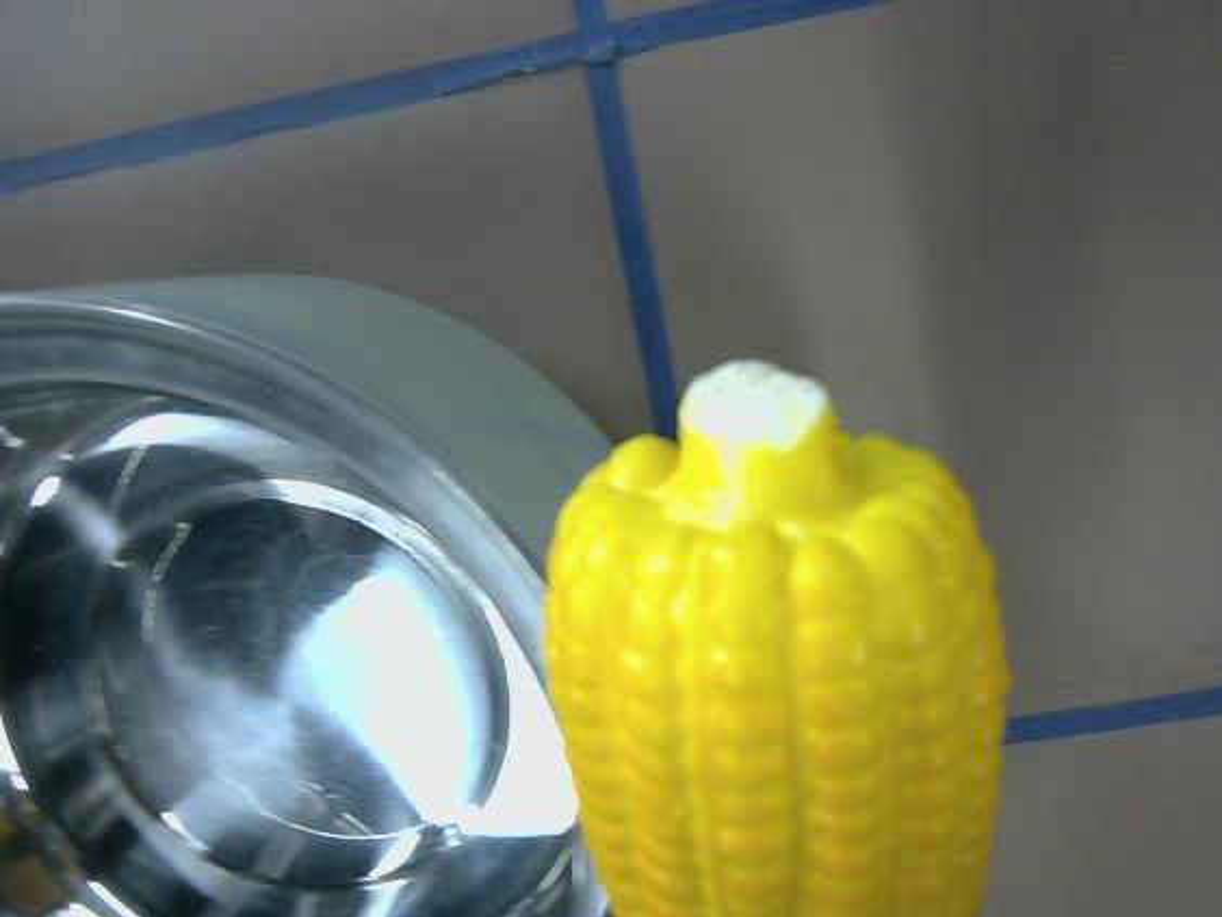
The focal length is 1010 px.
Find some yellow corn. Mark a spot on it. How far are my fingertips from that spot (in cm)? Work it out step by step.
Where the fingertips would meet: at (772, 886), depth ~ 16.0 cm
Yellow corn: at (776, 662), depth ~ 9.8 cm
Ahead = object depth - fingertip depth = 9.8 - 16.0 = -6.2 cm
Right of the fingertips ~ -0.4 cm
Down from the fingertips ~ -4.4 cm
Total distance = sqrt(ahead**2 + right**2 + down**2) = sqrt((-6.2)**2 + (-0.4)**2 + (-4.4)**2) = 7.6 cm
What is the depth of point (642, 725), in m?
0.104
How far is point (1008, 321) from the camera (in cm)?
31.2
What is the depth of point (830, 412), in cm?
10.5
